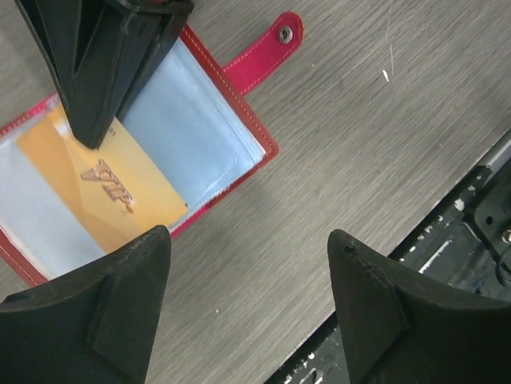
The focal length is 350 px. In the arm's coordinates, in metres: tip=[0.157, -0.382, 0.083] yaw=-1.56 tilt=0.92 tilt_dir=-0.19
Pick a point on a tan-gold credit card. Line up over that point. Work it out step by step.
Tan-gold credit card: at (106, 180)
Spot straight below the gripper: (222, 225)
Offset right in the image ≈ -0.066 m
Offset up in the image ≈ 0.026 m
Image right, in the arm's axes = (cos(yaw), sin(yaw)) = (cos(-1.56), sin(-1.56)) = (0.011, -1.000)
Image up, in the arm's axes = (-sin(yaw), cos(yaw)) = (1.000, 0.011)
Move = offset right × image right + offset up × image up = -0.066 × (0.011, -1.000) + 0.026 × (1.000, 0.011) = (0.025, 0.066) m
Target = tip + move = (0.157, -0.382) + (0.025, 0.066) = (0.182, -0.316) m
Length of the move = √(0.025² + 0.066²) = 0.071 m
Lined up already (within 0.02 m)? 0.071 ≥ 0.02, so no
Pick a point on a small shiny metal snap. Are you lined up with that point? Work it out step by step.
Small shiny metal snap: at (285, 34)
Spot straight below the gripper: (222, 225)
Offset right in the image ≈ 0.029 m
Offset up in the image ≈ 0.108 m
Image right, in the arm's axes = (cos(yaw), sin(yaw)) = (cos(-1.56), sin(-1.56)) = (0.011, -1.000)
Image up, in the arm's axes = (-sin(yaw), cos(yaw)) = (1.000, 0.011)
Move = offset right × image right + offset up × image up = 0.029 × (0.011, -1.000) + 0.108 × (1.000, 0.011) = (0.108, -0.028) m
Target = tip + move = (0.157, -0.382) + (0.108, -0.028) = (0.265, -0.410) m
Length of the move = √(0.108² + (-0.028)²) = 0.112 m
Lined up (within 0.02 m)? 0.112 ≥ 0.02, so no
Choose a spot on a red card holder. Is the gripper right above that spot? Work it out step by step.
Red card holder: at (235, 79)
Spot straight below the gripper: (222, 225)
Offset right in the image ≈ 0.006 m
Offset up in the image ≈ 0.089 m
Image right, in the arm's axes = (cos(yaw), sin(yaw)) = (cos(-1.56), sin(-1.56)) = (0.011, -1.000)
Image up, in the arm's axes = (-sin(yaw), cos(yaw)) = (1.000, 0.011)
Move = offset right × image right + offset up × image up = 0.006 × (0.011, -1.000) + 0.089 × (1.000, 0.011) = (0.089, -0.005) m
Target = tip + move = (0.157, -0.382) + (0.089, -0.005) = (0.246, -0.387) m
Length of the move = √(0.089² + (-0.005)²) = 0.089 m
Lined up (within 0.02 m)? 0.089 ≥ 0.02, so no
